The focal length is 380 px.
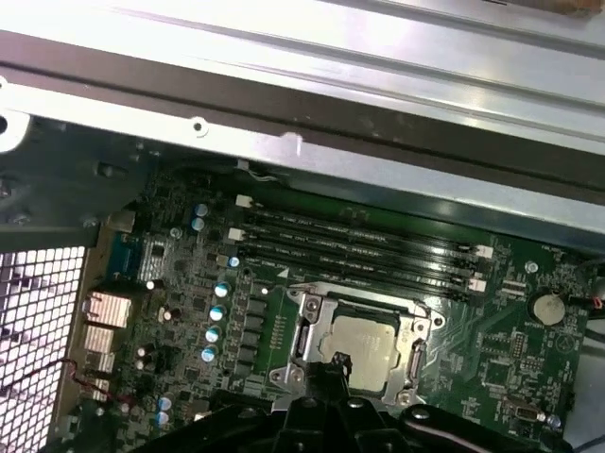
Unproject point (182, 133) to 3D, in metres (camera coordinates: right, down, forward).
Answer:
(-0.029, -0.024, 0.091)

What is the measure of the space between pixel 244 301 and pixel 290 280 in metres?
0.033

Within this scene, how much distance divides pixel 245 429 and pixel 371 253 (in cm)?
15.5

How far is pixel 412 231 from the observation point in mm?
239

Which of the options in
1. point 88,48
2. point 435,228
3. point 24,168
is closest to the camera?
point 88,48

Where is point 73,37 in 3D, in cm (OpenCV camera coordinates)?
(-15.9, -13.5, 25.7)

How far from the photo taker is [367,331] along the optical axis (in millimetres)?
233

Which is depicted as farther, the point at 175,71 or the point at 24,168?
the point at 24,168

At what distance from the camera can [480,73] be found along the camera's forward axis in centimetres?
26.0

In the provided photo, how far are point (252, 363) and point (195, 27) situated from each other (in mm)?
232

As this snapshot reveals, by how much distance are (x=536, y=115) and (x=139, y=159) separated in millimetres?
261

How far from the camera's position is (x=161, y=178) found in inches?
9.49

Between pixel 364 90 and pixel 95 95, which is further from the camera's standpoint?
pixel 364 90

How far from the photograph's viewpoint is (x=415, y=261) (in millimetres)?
239

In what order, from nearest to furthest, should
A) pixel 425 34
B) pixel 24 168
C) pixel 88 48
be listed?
pixel 88 48, pixel 24 168, pixel 425 34

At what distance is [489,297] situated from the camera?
24.1 centimetres

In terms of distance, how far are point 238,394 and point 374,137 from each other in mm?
206

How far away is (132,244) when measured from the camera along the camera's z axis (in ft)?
0.781

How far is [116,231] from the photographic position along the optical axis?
0.756 ft

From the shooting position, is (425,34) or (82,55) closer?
(82,55)

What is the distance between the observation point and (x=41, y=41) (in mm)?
89

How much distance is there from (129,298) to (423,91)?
9.25 inches

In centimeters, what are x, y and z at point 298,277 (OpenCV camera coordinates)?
(-0.2, 3.0, 24.1)
